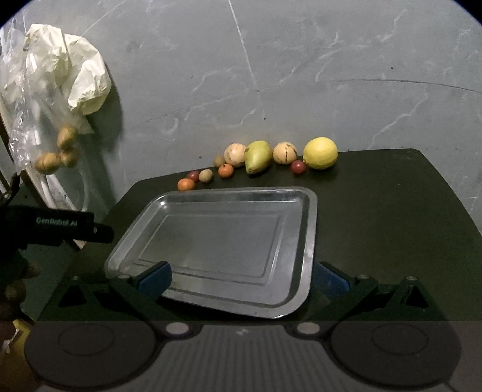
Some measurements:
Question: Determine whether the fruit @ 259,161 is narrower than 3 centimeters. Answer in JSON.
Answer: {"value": false}

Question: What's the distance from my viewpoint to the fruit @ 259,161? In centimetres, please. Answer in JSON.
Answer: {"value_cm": 38.9}

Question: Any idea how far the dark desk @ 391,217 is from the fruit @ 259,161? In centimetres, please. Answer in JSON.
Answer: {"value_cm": 23.8}

